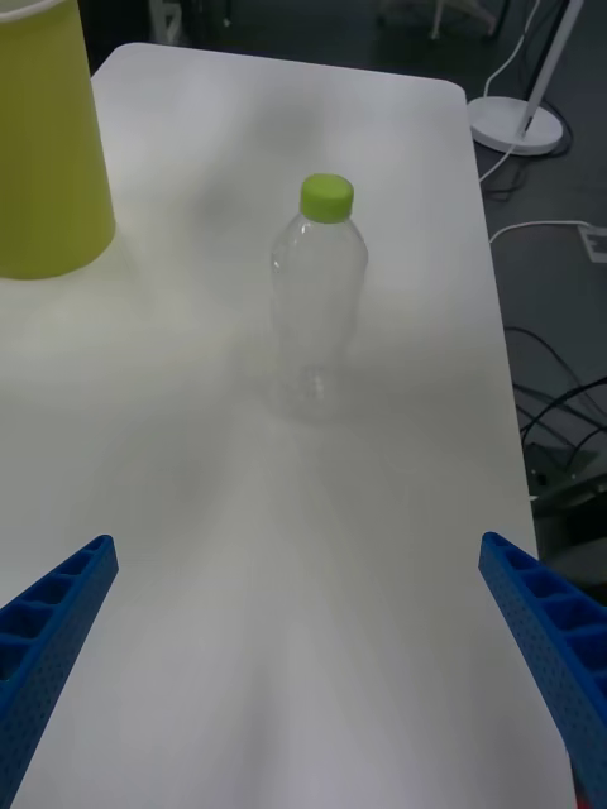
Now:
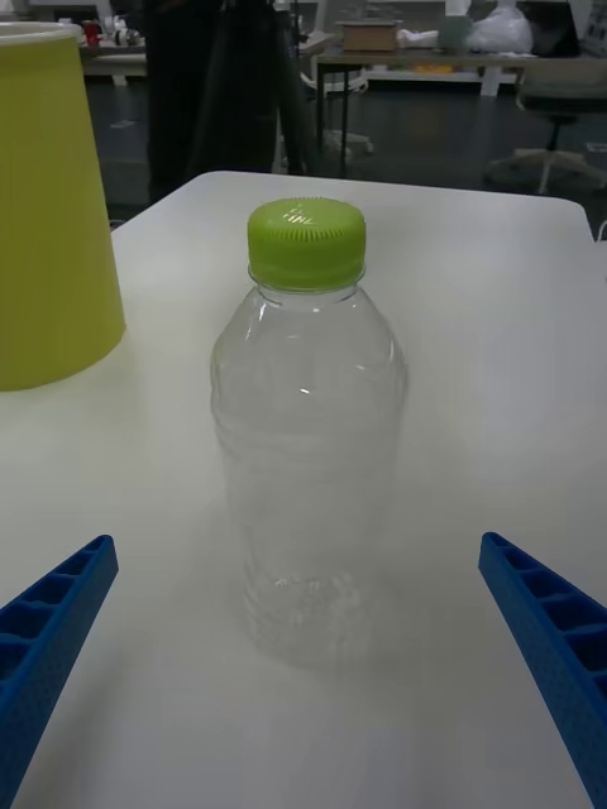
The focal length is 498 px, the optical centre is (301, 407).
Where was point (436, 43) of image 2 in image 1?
out of view
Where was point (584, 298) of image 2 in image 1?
[460, 180]
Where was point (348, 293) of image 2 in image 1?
[344, 222]
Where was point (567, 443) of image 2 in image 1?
[445, 289]
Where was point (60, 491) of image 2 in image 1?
[120, 349]
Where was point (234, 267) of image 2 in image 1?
[184, 160]
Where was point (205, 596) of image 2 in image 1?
[241, 397]
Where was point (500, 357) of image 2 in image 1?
[402, 231]
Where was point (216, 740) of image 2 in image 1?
[269, 460]
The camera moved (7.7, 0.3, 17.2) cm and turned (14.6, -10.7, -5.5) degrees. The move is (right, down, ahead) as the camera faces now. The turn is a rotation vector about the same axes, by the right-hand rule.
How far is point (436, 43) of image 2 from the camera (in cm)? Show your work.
Match in image 1: out of view, so can't triangulate
Depth by eye: about 232.3 cm
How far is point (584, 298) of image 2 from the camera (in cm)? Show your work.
Match in image 1: (460, 180)
Lens distortion: small
With the camera's turn undone = (460, 180) rotated by (-14.6, 10.7, 5.5) degrees = (569, 328)
Disparity in y = 328 - 298 = 30 px
Pixels from centre = 328 - 407 = -79 px
Depth = (focal length * move down - pixels from centre * move ahead) / disparity = (498 * 0.3 - (-79) * 17.2) / 30 = (149.4 - (-1358.8)) / 30 = 1508.2 / 30 = 50.3 cm
